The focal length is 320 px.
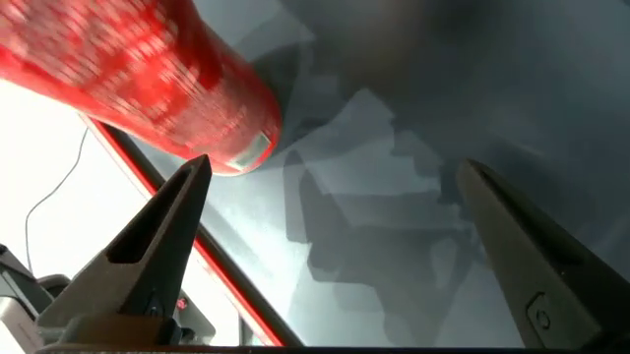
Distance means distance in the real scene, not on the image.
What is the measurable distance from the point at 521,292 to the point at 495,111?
0.528 feet

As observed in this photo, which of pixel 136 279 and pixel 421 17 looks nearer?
pixel 136 279

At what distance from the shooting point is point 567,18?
21.4cm

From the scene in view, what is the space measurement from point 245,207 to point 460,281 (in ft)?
0.482

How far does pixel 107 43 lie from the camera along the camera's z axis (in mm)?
80

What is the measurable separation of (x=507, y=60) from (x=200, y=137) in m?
0.206

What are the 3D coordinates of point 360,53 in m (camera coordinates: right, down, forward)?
(0.033, -0.086, 0.225)

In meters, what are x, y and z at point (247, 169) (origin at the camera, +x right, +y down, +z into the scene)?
(-0.043, -0.004, 0.210)

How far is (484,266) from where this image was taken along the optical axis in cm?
20.3

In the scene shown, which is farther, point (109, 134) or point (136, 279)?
point (109, 134)

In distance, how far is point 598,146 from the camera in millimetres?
207

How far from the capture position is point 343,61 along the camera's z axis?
0.740ft

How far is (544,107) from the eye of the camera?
211mm

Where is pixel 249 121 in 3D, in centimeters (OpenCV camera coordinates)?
(-3.4, -2.9, 17.1)

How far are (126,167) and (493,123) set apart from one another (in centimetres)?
25.1

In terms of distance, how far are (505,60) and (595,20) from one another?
6.2cm

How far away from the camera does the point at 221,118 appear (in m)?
0.145

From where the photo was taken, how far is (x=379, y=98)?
22.1 centimetres

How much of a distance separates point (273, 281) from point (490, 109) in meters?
0.184

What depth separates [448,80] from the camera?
0.718 ft

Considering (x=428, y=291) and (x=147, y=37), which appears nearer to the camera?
(x=147, y=37)
